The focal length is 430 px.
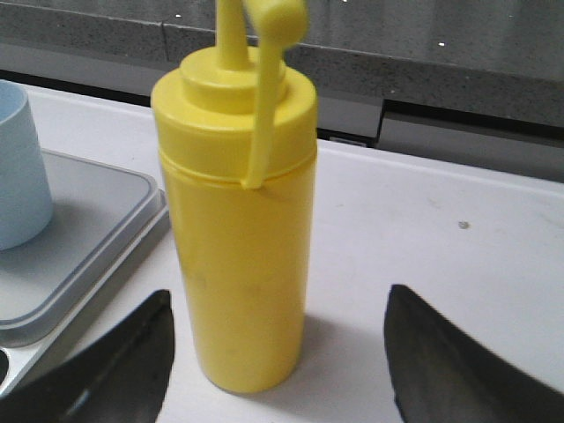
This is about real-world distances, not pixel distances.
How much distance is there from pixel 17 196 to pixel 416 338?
236mm

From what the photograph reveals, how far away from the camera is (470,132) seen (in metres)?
0.41

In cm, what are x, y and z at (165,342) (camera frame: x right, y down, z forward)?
(-2.7, 3.3, 10.3)

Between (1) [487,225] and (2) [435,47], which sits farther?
(2) [435,47]

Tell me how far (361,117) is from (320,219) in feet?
0.45

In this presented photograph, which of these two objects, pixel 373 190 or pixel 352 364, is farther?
pixel 373 190

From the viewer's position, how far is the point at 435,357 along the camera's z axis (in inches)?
3.32

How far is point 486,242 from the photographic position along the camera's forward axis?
1.103ft

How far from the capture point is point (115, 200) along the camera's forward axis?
30.6 cm

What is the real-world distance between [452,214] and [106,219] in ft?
0.88

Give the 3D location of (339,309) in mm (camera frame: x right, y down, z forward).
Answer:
(39, 70, 282)

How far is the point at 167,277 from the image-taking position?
30.0cm

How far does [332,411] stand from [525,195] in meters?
0.27

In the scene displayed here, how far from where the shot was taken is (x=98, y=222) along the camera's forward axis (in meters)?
0.29

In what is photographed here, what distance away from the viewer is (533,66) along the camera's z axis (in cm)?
36.6

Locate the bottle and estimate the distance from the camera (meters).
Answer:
[236, 221], 0.159 meters

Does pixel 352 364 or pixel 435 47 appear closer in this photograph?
pixel 352 364

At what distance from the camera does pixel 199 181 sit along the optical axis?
0.495 feet
